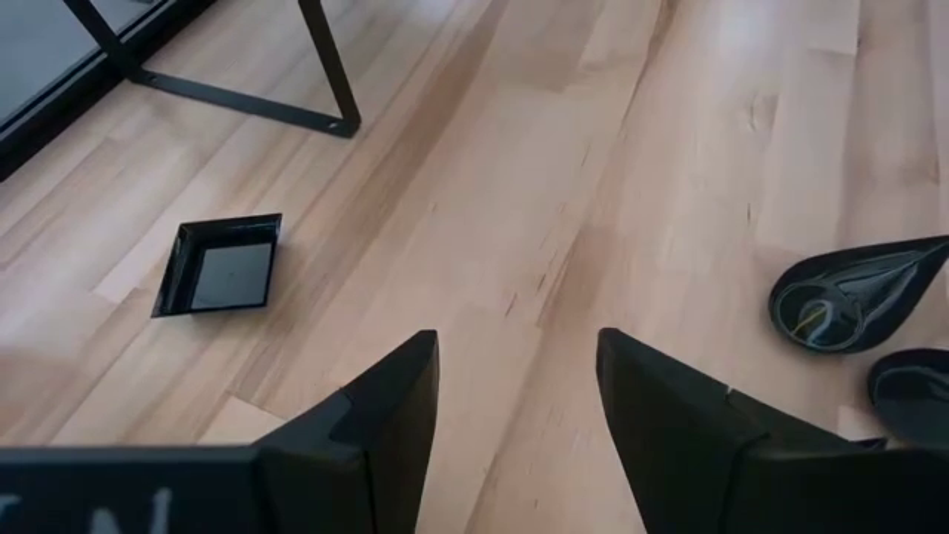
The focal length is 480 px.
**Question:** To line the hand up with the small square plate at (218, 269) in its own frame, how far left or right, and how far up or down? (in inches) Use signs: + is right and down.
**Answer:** -6.4, 1.5

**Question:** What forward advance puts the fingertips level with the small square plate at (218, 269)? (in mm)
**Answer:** 164

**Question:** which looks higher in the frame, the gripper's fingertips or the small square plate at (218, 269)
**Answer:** the small square plate at (218, 269)

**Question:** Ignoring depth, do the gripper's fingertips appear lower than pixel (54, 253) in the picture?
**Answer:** yes

